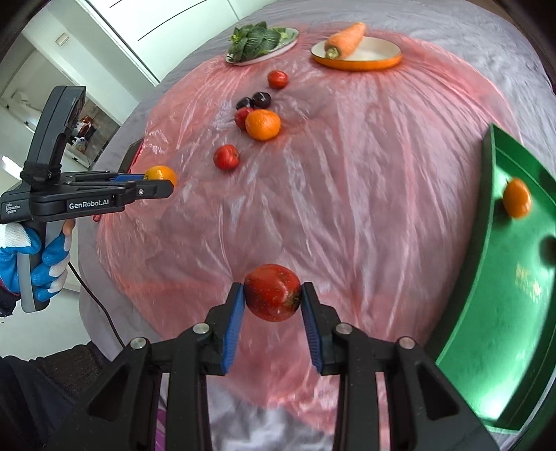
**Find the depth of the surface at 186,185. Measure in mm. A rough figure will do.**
approx. 267 mm

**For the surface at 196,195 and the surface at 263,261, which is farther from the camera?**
the surface at 196,195

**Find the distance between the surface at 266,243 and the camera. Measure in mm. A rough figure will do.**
approx. 197 mm

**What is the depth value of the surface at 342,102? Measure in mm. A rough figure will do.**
approx. 218 mm

